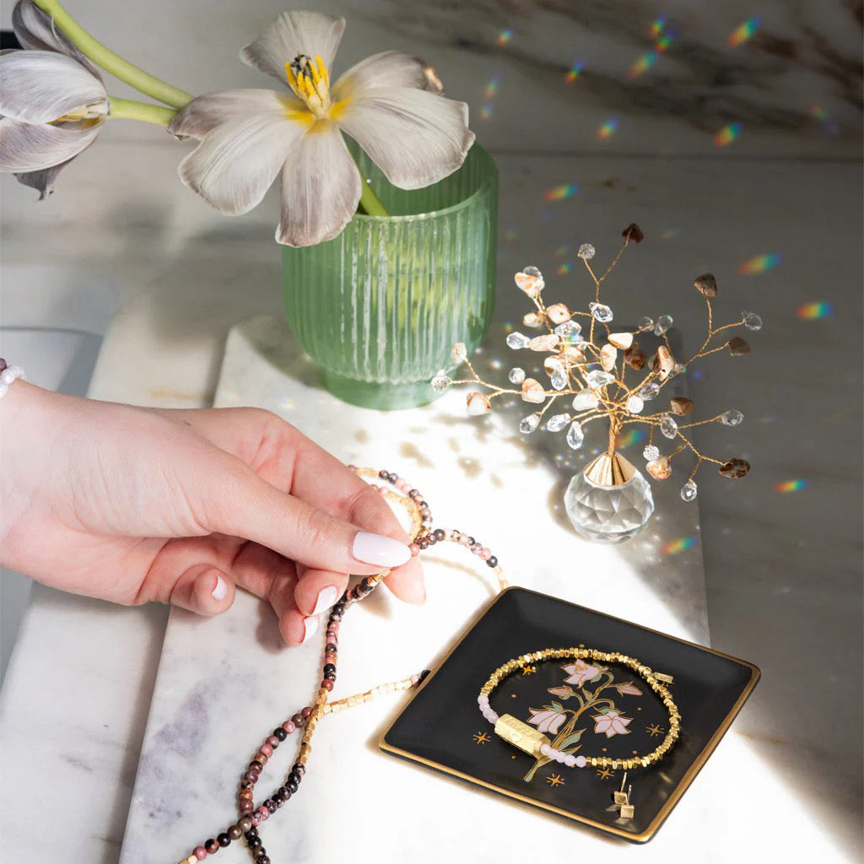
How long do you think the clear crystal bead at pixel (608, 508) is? approx. 3.7 centimeters
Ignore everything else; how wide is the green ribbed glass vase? approx. 7.8 centimeters
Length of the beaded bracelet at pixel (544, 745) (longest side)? approx. 7.5 centimeters
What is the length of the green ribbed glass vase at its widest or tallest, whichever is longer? approx. 12.2 centimeters
